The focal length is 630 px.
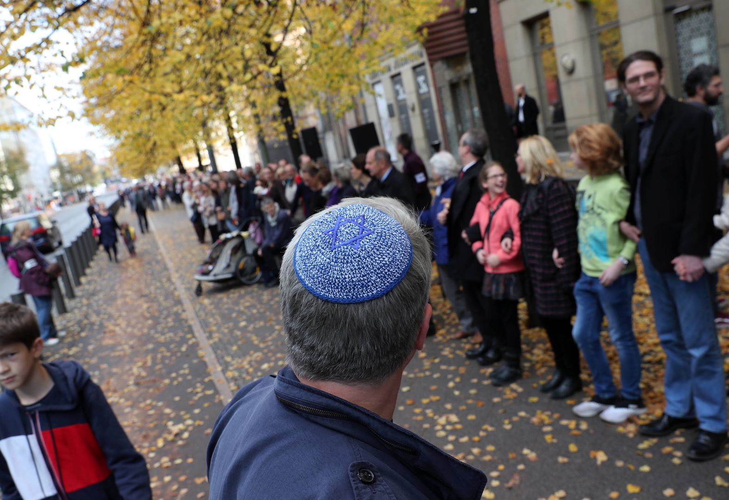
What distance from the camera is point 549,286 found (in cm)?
497

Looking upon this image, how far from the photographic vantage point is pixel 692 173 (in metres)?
3.67

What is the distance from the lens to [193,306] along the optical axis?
12586 mm

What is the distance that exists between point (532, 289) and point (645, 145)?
1.81 metres

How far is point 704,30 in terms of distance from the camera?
13.0 metres

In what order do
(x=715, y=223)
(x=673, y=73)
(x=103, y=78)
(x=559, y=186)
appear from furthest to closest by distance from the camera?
(x=673, y=73) > (x=103, y=78) > (x=559, y=186) > (x=715, y=223)

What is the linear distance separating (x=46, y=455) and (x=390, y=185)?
16.6 ft

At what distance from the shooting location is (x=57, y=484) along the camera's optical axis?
114 inches

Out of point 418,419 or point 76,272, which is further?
point 76,272

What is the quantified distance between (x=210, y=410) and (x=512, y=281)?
3720mm

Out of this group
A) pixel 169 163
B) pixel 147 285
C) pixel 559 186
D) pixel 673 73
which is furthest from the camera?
pixel 169 163

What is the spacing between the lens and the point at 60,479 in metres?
2.91

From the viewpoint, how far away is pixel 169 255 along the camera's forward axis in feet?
68.8

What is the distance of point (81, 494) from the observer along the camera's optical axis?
9.72 ft

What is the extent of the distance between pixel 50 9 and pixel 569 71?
1317cm

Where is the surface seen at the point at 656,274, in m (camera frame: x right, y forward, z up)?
(1.91, 4.11, -0.16)

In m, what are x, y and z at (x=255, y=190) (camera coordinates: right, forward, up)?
(-2.42, 13.98, 1.31)

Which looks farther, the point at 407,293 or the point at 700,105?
the point at 700,105

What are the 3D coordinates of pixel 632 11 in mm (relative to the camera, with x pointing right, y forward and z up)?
(6023, 14164, 5357)

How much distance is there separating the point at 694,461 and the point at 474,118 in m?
19.5

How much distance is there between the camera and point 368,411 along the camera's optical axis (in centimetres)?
128

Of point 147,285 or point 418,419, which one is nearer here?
point 418,419

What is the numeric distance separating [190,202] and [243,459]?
20.7 m
